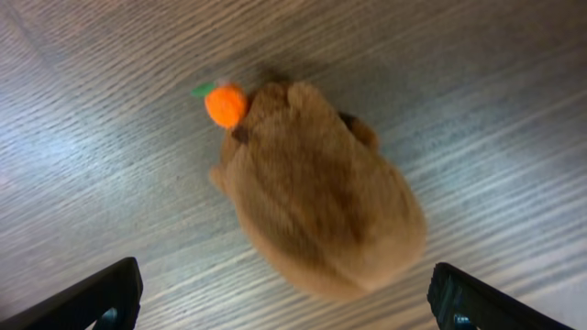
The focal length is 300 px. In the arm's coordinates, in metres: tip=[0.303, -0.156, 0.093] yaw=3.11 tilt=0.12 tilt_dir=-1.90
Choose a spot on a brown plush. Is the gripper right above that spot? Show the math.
Brown plush: pixel (328, 212)
Where the gripper would land: (287, 214)
Offset right in the picture ≈ 0.018 m
Offset up in the picture ≈ 0.001 m
Picture right, in the arm's axes = (cos(yaw), sin(yaw)) = (cos(3.11), sin(3.11)) = (-1.000, 0.032)
Picture up, in the arm's axes = (-sin(yaw), cos(yaw)) = (-0.032, -1.000)
Move = offset right × picture right + offset up × picture up = 0.018 × (-1.000, 0.032) + 0.001 × (-0.032, -1.000) = (-0.018, 0.000) m
Target = tip + move = (0.303, -0.156) + (-0.018, 0.000) = (0.285, -0.156) m
Length of the move = √((-0.018)² + 0.000²) = 0.018 m
Lined up (within 0.02 m)? 0.018 < 0.02, so yes
